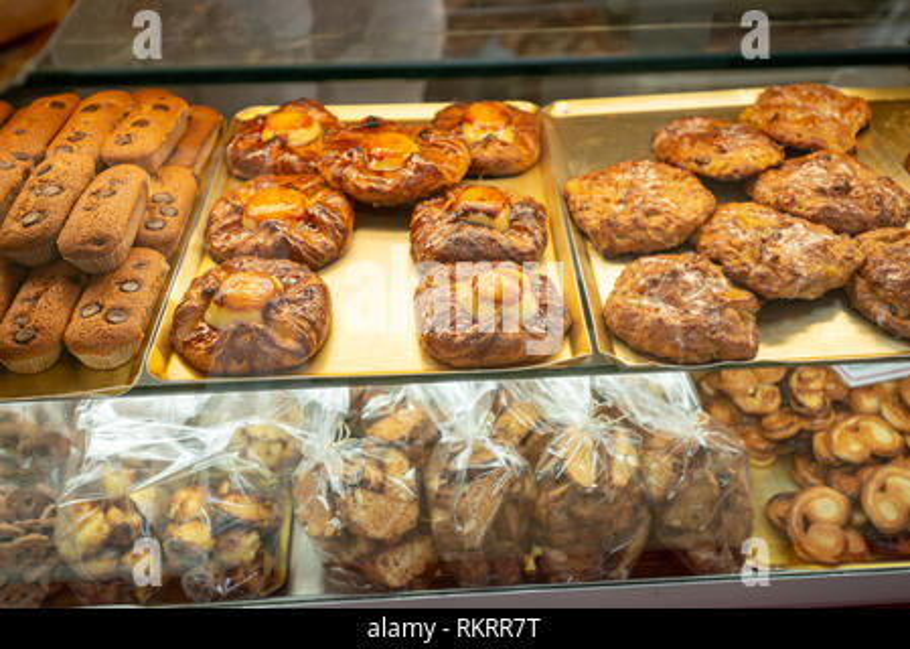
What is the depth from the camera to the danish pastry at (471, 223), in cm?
60.0
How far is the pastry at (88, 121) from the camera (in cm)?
58.4
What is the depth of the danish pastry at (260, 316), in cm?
51.7
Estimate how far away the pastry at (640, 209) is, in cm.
62.1
